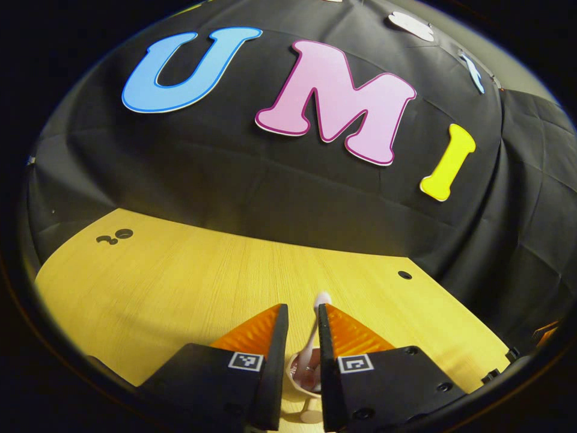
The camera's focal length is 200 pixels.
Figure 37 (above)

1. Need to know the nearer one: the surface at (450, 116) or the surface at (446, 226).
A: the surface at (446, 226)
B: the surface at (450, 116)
B
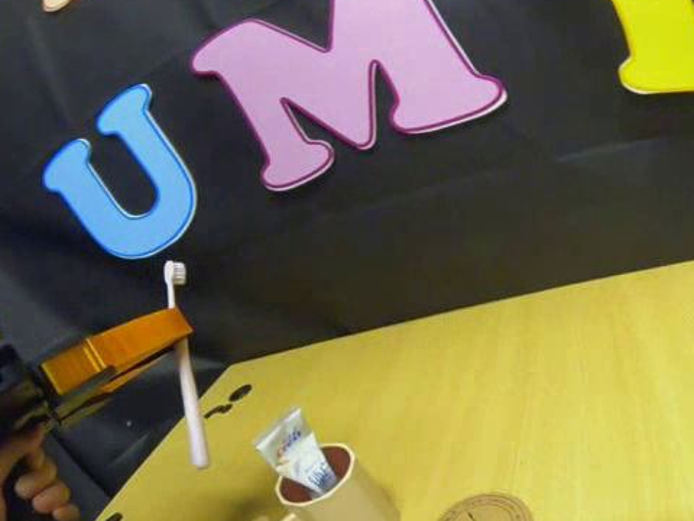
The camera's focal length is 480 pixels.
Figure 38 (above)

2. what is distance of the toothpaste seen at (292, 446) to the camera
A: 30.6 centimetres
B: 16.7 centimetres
A
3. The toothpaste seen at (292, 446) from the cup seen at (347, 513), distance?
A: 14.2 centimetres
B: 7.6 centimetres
B
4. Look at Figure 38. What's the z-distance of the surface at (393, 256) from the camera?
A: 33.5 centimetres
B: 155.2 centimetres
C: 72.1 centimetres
C
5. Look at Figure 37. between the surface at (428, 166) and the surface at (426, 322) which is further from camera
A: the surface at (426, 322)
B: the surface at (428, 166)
B
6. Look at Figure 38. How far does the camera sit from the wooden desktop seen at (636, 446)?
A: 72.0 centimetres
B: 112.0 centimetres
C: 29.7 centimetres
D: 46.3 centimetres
C
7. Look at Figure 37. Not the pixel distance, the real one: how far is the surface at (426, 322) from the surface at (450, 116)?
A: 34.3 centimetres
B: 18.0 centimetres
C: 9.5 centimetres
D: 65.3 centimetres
D
